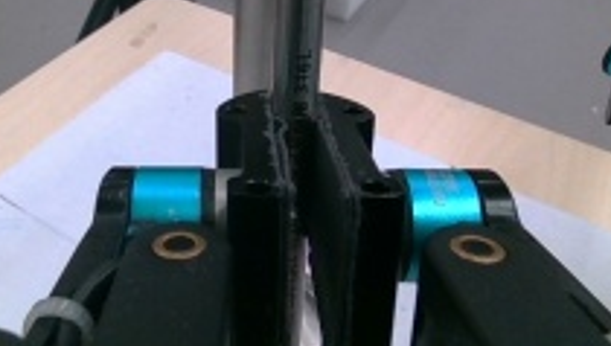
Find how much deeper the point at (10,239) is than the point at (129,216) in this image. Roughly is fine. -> 30 cm farther.
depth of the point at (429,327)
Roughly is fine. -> It's roughly 8 cm from the lens.
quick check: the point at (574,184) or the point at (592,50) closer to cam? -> That would be the point at (574,184).
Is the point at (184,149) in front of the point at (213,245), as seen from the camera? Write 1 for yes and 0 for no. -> 0
